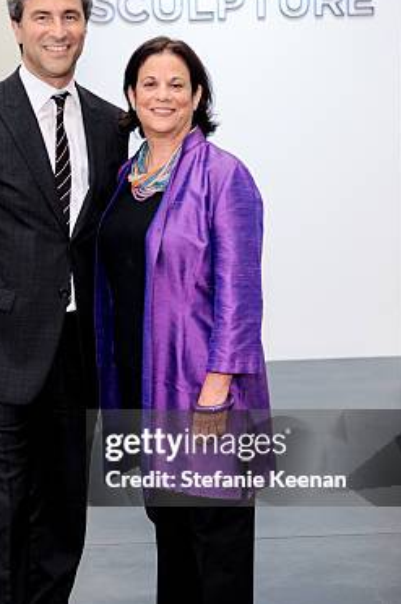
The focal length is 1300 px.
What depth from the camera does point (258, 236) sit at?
9.71 feet

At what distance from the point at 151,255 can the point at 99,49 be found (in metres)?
4.10

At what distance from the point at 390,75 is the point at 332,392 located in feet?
5.93

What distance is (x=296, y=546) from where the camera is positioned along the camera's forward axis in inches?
168

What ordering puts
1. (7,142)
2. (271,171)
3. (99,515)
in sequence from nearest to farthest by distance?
1. (7,142)
2. (99,515)
3. (271,171)

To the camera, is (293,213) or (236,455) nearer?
(236,455)

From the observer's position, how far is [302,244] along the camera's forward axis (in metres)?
7.06

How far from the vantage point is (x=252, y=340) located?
292 centimetres

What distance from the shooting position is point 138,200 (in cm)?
297

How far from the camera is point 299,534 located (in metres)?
4.38

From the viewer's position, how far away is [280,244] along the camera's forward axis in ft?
23.1

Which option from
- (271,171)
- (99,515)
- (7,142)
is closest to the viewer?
(7,142)

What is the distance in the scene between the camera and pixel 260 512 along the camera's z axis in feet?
15.2

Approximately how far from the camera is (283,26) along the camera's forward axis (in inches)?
270

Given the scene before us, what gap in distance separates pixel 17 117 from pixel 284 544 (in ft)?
6.41

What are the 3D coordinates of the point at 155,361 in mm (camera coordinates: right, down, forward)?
(-104, 135, 2964)

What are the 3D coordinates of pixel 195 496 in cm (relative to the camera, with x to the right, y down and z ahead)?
(-1, 45, 300)

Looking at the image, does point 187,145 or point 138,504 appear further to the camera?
point 138,504

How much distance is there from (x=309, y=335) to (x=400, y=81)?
1445 millimetres

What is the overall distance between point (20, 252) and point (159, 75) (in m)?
0.51

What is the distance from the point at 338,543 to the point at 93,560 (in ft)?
2.64

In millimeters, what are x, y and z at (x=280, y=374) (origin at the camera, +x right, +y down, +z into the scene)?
(411, 374, 6748)

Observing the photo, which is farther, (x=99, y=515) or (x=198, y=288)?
(x=99, y=515)
